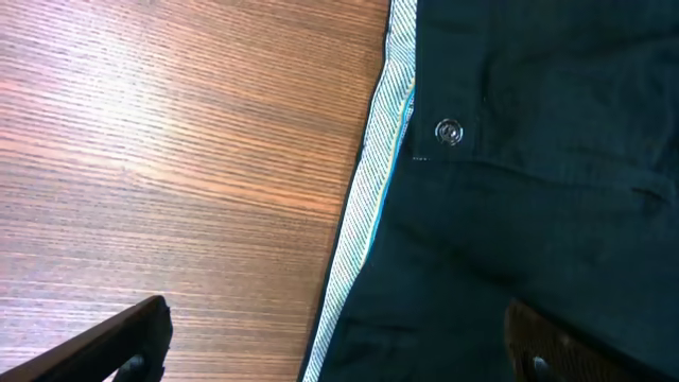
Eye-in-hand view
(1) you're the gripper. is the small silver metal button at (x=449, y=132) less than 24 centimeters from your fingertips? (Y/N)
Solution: Y
